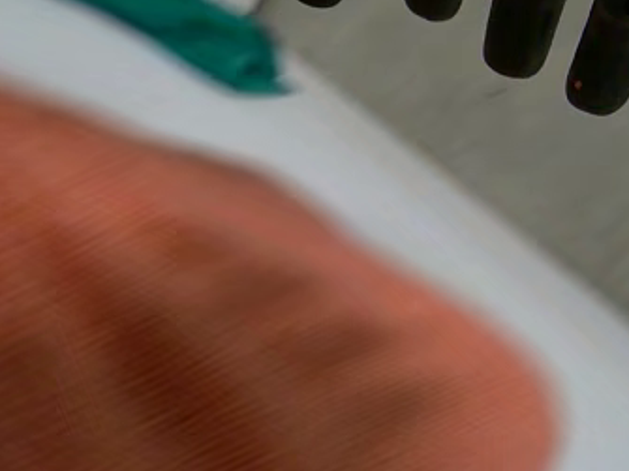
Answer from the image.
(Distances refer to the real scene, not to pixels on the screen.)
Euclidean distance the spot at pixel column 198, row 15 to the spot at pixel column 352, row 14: 33.6 cm.
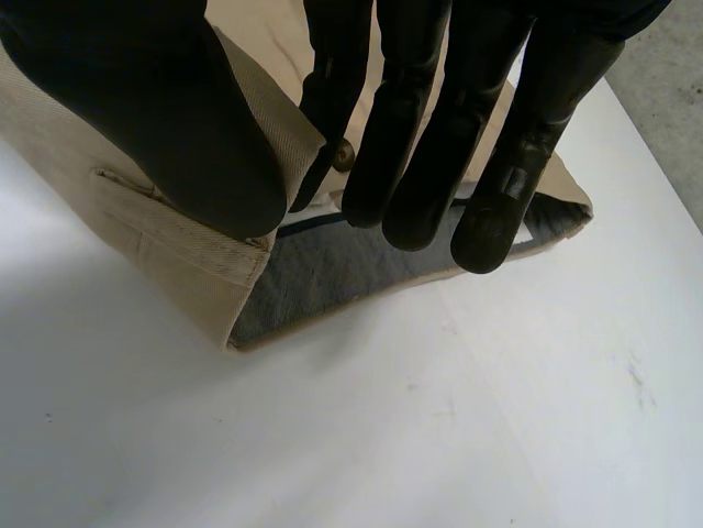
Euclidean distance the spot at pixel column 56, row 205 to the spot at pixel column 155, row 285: 4.5 cm.
